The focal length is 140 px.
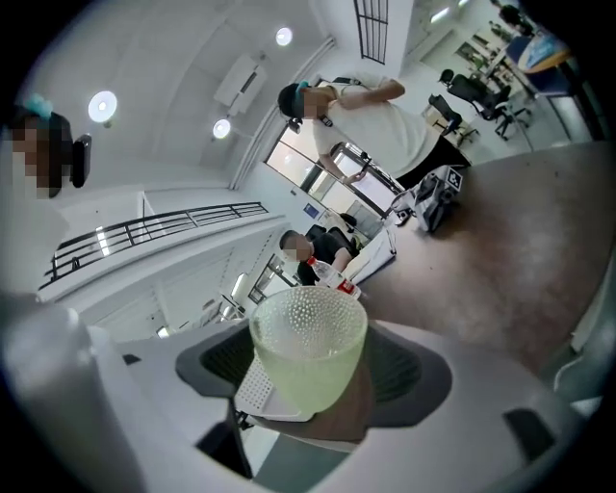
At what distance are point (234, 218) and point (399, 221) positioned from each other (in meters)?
3.558

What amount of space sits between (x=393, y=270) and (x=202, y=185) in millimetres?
4751

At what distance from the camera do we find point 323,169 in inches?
150.02

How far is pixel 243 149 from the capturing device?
12.409 feet

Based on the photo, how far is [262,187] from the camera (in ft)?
14.040

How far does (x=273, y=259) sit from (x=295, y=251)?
4211 mm

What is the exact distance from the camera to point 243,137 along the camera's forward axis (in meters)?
3.642

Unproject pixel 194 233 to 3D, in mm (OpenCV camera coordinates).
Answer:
(-1834, -258, 1957)

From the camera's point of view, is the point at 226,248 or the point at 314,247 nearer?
the point at 314,247

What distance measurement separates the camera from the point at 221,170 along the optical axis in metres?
4.161

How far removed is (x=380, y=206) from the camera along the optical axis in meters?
3.598

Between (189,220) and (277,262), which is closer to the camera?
(189,220)

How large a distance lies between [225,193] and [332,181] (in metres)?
3.231

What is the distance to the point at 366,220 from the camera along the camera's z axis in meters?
3.658

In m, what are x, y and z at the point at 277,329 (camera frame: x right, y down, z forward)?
(-0.020, 0.049, 0.081)

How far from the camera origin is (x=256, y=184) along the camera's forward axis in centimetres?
430.7

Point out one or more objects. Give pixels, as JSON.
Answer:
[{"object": "cup", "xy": [308, 336]}, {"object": "tabletop", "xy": [500, 260]}]

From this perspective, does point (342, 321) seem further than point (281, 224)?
No
